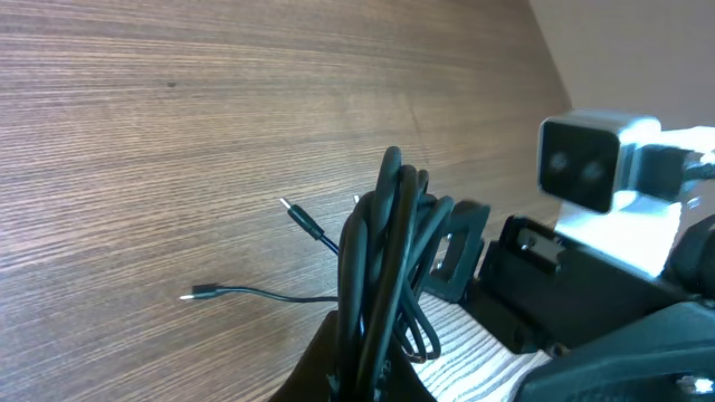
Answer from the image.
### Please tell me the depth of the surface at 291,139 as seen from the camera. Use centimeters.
33.3cm.

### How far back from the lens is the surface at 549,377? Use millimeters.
108mm.

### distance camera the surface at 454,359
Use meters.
0.374m.

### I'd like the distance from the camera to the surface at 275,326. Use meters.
0.280m.

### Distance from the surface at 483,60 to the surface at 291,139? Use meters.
0.389m.

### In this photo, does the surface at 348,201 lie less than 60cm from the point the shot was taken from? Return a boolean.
True

